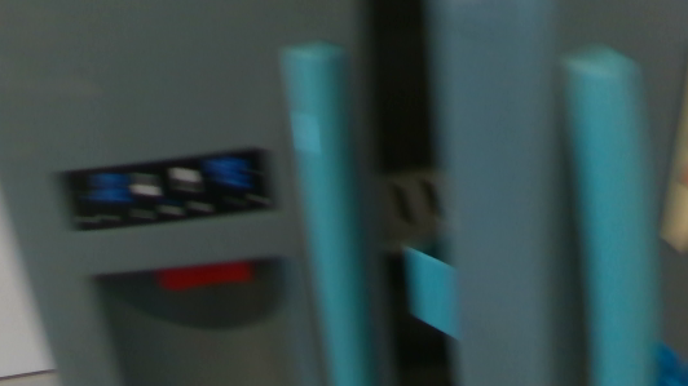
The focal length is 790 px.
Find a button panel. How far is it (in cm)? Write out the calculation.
Pixel: (170, 190)
Edges: (69, 202), (267, 178)
Size in the image = sqrt((267 - 69)**2 + (202 - 178)**2) = 199 px
Actual size ~ 8.5 cm
Distance = focal length * actual size / size in the image = 790 * 8.5 / 199 = 33.7 cm
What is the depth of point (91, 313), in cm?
36.4
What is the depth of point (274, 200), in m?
0.338
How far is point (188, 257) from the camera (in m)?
0.351
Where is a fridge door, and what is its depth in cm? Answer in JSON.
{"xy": [503, 203], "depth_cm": 27.0}
